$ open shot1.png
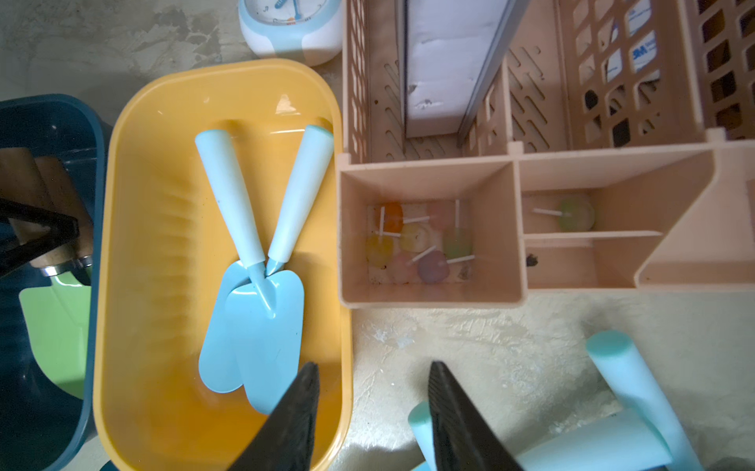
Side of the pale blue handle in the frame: left.
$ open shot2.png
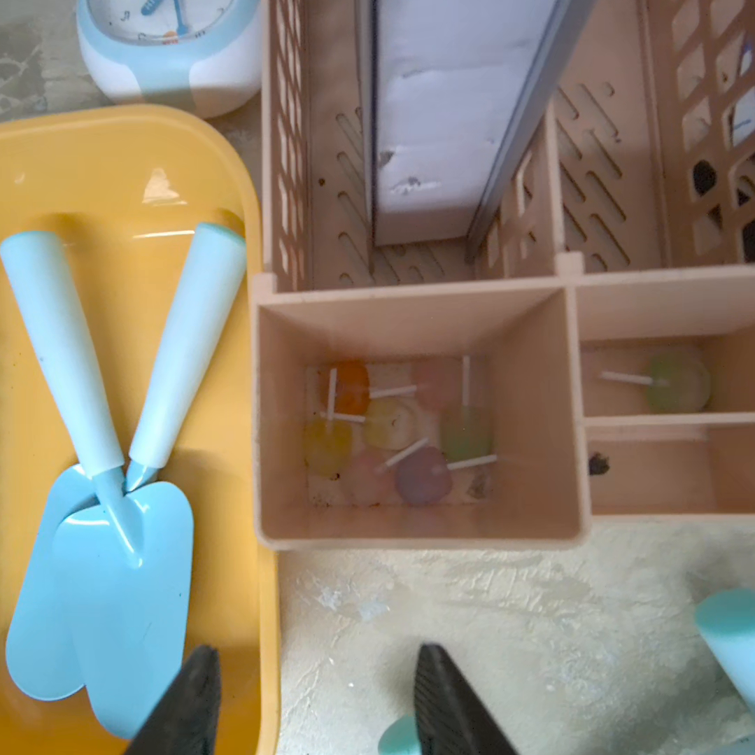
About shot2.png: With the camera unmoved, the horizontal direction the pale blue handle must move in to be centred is right.
